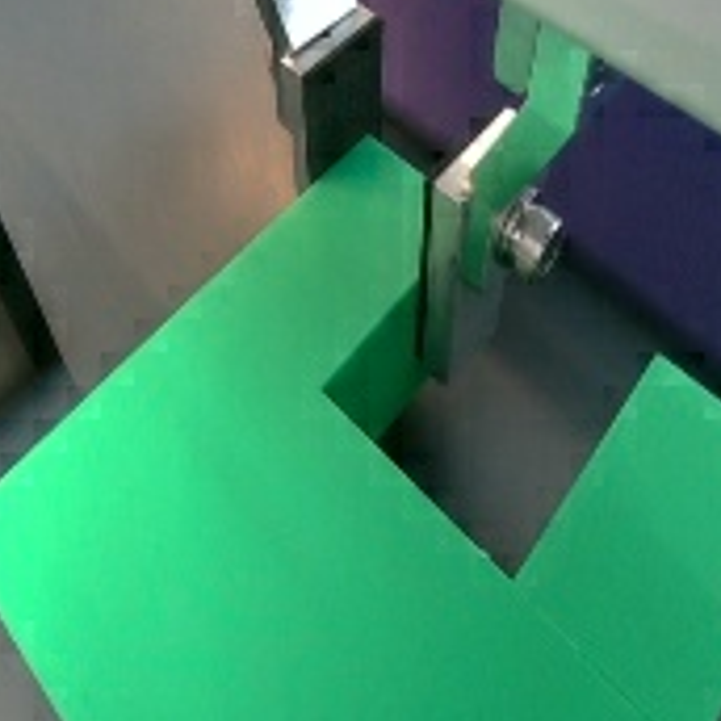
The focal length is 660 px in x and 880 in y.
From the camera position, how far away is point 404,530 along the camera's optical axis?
0.108 meters

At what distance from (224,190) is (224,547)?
0.123m

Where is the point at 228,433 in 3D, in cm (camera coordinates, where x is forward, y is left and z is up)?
(11.7, 2.4, -1.0)

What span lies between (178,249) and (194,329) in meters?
0.074

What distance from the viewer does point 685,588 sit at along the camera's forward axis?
0.334 feet

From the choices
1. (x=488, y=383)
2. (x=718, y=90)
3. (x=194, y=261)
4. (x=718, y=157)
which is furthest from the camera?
(x=194, y=261)

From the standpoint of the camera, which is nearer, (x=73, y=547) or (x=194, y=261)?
(x=73, y=547)

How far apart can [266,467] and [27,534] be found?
4.1 cm

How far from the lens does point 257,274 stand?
0.137 meters

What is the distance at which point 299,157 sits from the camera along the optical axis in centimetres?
15.0

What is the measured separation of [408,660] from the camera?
97 millimetres

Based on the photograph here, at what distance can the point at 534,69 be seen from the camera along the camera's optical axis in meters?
0.109

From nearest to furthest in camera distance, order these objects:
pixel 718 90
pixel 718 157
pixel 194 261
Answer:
1. pixel 718 90
2. pixel 718 157
3. pixel 194 261

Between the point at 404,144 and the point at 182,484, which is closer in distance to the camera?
the point at 182,484

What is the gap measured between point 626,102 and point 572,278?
4.5 cm

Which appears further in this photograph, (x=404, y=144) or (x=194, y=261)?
(x=404, y=144)

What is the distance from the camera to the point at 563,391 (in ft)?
0.558

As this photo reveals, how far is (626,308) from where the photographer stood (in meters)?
0.182

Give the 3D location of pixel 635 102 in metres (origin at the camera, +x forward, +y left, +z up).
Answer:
(0.152, -0.063, 0.044)

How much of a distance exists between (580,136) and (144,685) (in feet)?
0.455

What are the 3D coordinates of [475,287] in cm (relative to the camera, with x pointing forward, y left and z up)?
(13.5, -2.3, 1.1)

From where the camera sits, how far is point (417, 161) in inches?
8.38

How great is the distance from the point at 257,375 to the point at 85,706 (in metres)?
0.052
